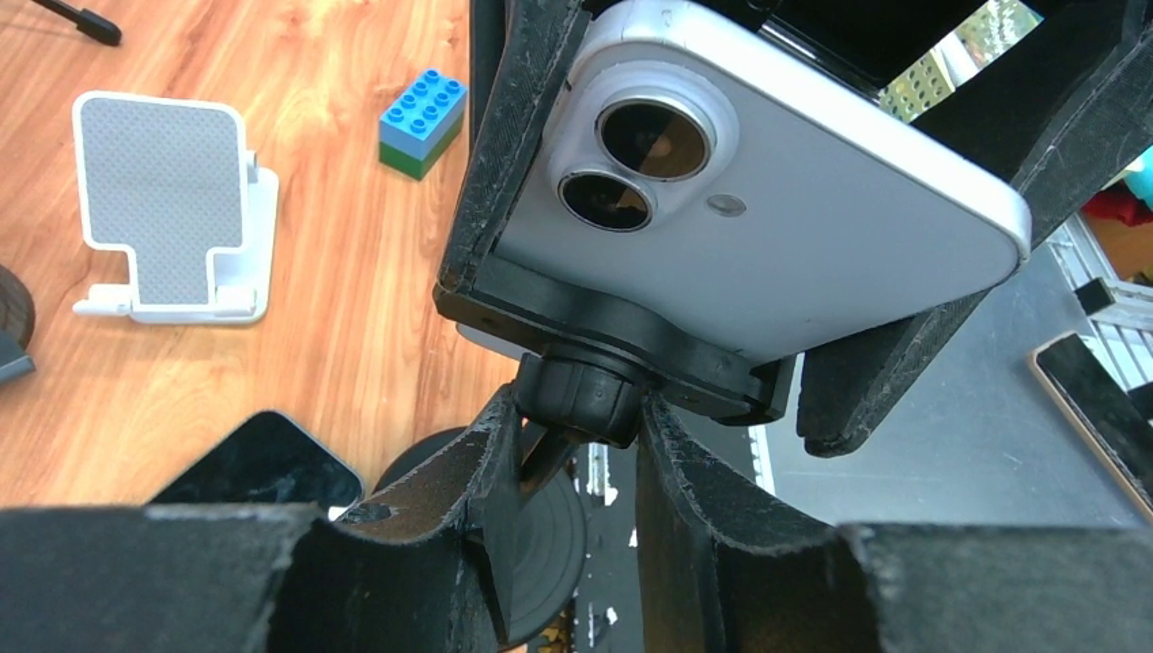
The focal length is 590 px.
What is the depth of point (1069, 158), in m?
0.095
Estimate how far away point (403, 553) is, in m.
0.042
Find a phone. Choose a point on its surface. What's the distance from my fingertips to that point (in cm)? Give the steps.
Where the fingertips would meet: at (581, 401), depth ≈ 14.9 cm
Phone: at (738, 200), depth ≈ 8.7 cm
Forward = object depth − fingertip depth = 8.7 − 14.9 = -6.2 cm
Right of the fingertips ≈ 2.4 cm
Down from the fingertips ≈ -3.7 cm
Straight-line distance = √(forward² + right² + down²) = √((-6.2)² + 2.4² + (-3.7)²) = 7.6 cm
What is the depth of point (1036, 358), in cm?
48.9
